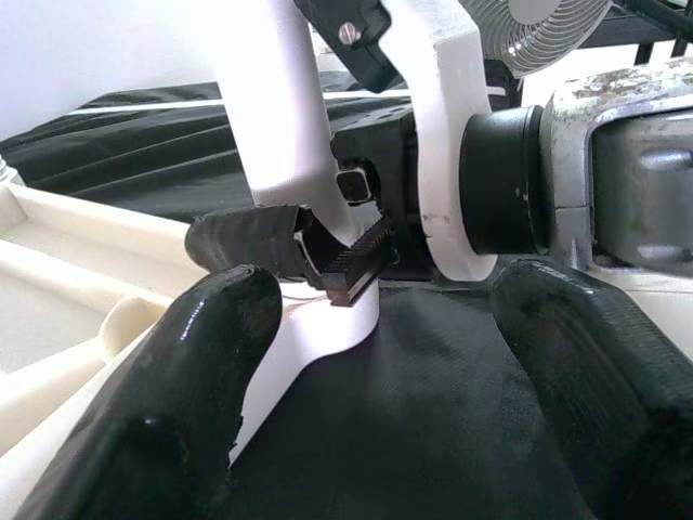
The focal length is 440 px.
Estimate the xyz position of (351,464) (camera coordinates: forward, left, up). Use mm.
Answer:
(169, 0, -79)

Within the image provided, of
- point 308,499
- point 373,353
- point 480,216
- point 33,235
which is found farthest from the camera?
point 33,235

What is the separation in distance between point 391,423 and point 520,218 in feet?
0.35

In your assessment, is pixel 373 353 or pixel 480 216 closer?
pixel 480 216

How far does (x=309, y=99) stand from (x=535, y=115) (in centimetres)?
7.3

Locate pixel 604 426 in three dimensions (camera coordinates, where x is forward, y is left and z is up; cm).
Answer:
(6.4, -3.6, -2.4)

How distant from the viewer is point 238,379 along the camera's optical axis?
0.257 ft

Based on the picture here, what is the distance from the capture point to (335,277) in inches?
4.69

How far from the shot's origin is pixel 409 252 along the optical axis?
0.13 m

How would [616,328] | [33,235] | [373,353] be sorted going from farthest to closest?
1. [33,235]
2. [373,353]
3. [616,328]

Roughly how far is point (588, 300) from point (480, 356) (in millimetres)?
137

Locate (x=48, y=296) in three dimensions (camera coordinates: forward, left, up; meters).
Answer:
(0.247, 0.170, -0.021)

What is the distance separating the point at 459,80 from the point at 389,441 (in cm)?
13.3

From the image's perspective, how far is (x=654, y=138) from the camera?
0.277 feet

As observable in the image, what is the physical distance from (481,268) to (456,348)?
8.7cm

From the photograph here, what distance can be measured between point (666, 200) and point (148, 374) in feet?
0.31

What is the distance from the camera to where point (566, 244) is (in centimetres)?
10.6

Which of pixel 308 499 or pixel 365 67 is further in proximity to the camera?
pixel 308 499

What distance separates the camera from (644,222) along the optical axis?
88 mm

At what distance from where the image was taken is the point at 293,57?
13.9cm

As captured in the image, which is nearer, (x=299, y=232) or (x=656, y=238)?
(x=656, y=238)

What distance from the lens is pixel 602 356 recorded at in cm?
6.4

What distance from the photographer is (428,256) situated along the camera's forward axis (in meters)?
0.13
